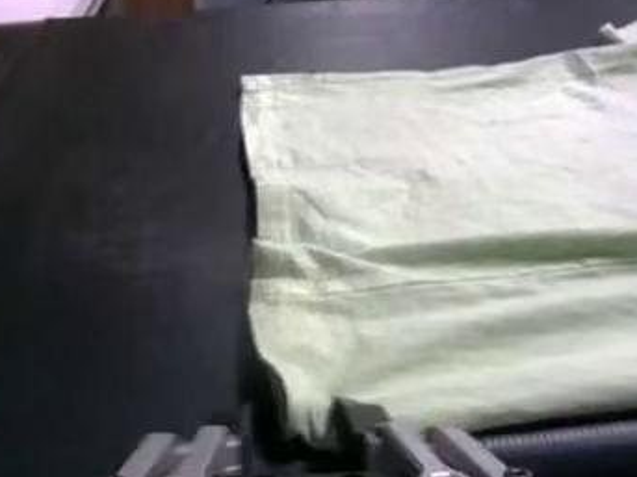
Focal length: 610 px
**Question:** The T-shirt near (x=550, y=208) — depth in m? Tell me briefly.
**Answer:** Measured from the camera, the T-shirt near (x=550, y=208) is 0.330 m away.

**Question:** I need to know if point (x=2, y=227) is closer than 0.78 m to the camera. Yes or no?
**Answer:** yes

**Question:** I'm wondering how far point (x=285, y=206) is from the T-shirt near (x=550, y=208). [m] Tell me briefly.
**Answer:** The T-shirt near (x=550, y=208) and point (x=285, y=206) sit about 0.140 m from each other.

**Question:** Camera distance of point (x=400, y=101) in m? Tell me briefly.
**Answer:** The camera sees point (x=400, y=101) at a depth of 0.453 m.

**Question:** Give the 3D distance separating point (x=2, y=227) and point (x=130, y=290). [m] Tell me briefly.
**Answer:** The actual distance between point (x=2, y=227) and point (x=130, y=290) is close to 0.104 m.

